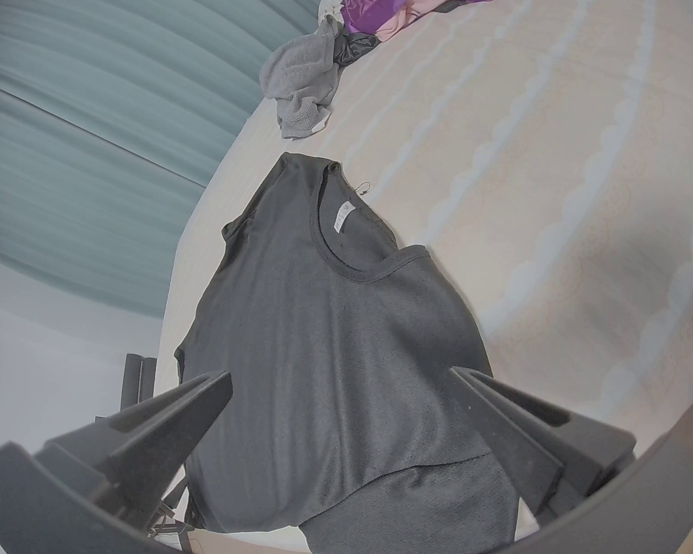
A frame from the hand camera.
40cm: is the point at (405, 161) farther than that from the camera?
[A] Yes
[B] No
B
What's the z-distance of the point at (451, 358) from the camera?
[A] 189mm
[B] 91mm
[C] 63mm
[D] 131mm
D
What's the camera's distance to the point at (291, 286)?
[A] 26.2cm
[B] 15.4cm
A
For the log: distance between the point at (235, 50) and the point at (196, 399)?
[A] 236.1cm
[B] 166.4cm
B
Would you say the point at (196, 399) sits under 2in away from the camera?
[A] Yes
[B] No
B
